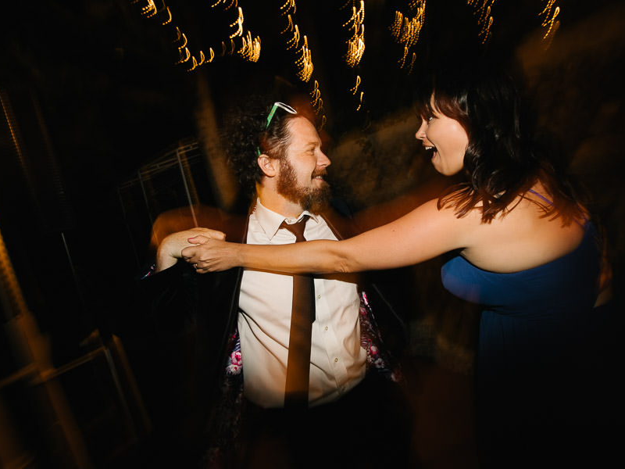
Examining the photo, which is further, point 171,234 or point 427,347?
point 427,347

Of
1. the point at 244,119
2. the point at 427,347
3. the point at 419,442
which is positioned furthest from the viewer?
the point at 427,347

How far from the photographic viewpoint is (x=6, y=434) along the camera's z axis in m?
1.22

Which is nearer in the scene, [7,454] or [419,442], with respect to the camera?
[7,454]

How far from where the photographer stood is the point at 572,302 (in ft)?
4.52

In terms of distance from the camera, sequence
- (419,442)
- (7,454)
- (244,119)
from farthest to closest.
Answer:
(419,442) > (244,119) > (7,454)

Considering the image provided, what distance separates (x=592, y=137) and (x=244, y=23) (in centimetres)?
582

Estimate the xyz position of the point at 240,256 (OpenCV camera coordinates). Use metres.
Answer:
(-0.39, 0.12, 1.56)

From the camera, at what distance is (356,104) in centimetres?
508

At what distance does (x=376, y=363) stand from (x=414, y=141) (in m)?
3.20

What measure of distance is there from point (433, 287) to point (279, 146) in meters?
3.00

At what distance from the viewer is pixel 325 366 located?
1.65m

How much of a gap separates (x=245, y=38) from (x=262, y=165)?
14.1ft

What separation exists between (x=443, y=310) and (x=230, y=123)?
3484 millimetres

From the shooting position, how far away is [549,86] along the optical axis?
3.25m

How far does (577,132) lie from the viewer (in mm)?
3152

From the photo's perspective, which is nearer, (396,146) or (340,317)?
(340,317)

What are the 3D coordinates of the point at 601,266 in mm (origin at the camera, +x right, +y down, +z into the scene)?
(1460, 165, 1432)

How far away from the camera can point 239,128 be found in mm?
2181

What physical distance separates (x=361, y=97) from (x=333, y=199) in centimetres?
405

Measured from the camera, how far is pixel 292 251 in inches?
61.2

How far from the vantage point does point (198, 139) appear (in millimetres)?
3978

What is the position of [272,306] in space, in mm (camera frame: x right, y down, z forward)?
(-232, 415, 1648)
